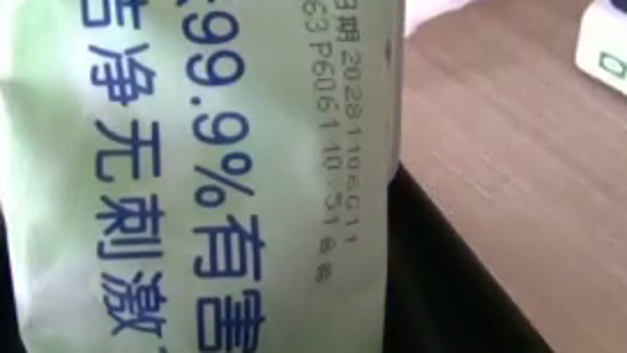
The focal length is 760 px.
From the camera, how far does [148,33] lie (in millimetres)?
69

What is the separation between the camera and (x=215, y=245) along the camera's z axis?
2.89 inches

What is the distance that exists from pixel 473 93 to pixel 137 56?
0.49 metres

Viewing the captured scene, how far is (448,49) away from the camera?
0.56 meters

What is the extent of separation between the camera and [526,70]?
53.7 cm

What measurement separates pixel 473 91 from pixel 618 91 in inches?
3.26

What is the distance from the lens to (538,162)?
509mm

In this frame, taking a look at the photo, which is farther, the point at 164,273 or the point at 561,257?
the point at 561,257

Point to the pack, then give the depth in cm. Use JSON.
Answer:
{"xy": [190, 139], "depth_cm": 7.1}

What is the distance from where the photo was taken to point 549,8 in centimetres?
55.1

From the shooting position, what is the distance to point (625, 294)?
464mm

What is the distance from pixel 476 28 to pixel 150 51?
1.683 ft

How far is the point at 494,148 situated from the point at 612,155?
0.212 ft

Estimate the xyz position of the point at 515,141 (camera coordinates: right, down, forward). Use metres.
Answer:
(0.123, -0.022, 0.518)

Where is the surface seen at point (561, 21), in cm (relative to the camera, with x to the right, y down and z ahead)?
(15.8, -10.2, 54.5)

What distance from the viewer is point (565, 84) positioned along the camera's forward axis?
52.5cm
